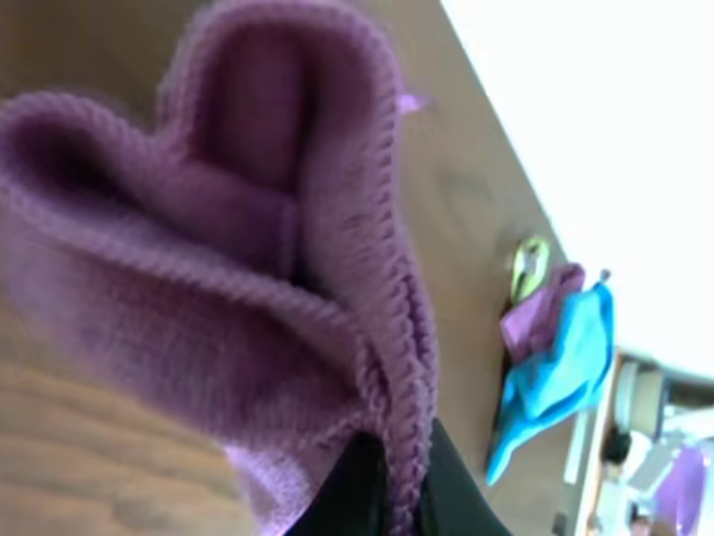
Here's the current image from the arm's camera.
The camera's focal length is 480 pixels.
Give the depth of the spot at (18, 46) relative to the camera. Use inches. Roughly 6.0 in.
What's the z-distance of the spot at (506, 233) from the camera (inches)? Roughly 19.0 in from the viewpoint.
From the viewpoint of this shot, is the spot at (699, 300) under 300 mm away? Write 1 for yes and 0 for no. 0
